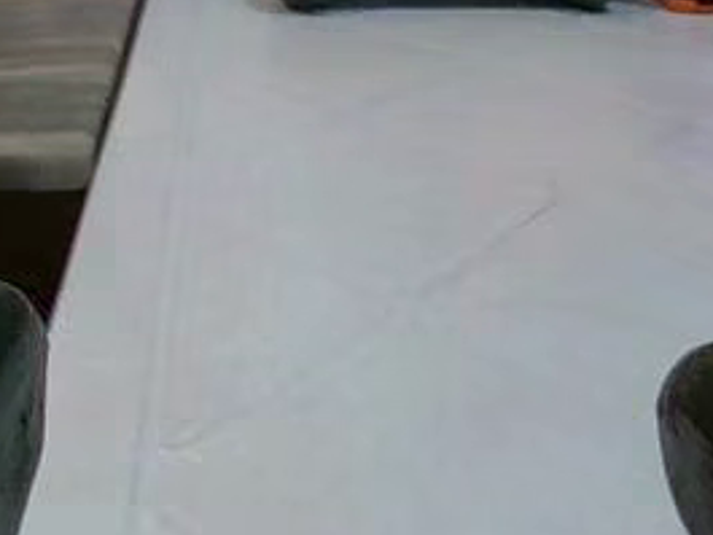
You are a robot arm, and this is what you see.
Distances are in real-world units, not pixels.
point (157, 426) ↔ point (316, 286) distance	3 in.
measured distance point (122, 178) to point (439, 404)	7 in.
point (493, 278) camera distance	13 in.
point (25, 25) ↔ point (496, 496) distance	16 in.
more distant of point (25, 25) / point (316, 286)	Point (25, 25).
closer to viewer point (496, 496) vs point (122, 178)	Point (496, 496).
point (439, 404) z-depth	10 in.
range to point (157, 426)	10 in.
